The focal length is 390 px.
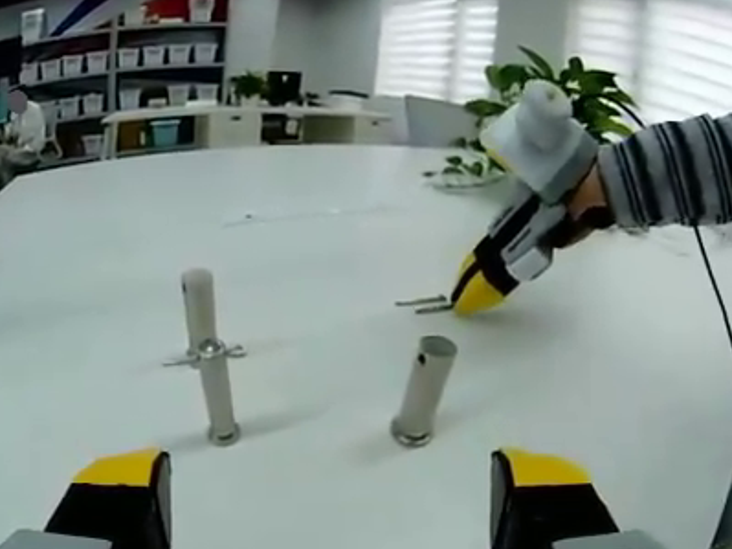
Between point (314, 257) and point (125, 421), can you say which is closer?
point (125, 421)

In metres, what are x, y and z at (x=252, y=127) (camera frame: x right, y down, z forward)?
(-0.840, -1.126, 2.720)

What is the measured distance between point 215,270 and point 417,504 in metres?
0.29

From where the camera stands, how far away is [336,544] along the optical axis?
14.7 cm

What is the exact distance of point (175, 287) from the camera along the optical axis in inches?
12.81

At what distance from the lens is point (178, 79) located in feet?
13.68

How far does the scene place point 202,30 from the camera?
4.09 m

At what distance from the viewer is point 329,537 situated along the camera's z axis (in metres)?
0.15

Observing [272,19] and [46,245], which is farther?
[272,19]

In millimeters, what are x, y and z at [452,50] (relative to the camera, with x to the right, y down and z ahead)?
(852, -2068, 3133)

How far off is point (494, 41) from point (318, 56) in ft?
10.36

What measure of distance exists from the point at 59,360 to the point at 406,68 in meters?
4.20

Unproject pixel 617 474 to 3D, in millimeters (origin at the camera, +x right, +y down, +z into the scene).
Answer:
(169, 126, 190)

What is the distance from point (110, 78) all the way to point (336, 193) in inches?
193.44

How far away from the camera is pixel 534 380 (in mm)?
273

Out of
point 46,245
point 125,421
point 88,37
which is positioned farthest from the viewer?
point 88,37

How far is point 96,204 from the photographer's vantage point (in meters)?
0.51

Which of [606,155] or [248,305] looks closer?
[606,155]

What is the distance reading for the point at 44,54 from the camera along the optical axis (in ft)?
10.14

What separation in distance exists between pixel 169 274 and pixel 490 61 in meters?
3.27

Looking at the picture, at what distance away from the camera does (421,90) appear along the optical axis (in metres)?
3.59

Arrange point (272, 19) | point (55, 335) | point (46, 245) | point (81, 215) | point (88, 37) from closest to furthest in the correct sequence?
point (55, 335), point (46, 245), point (81, 215), point (88, 37), point (272, 19)

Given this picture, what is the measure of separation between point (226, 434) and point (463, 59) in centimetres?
362.4
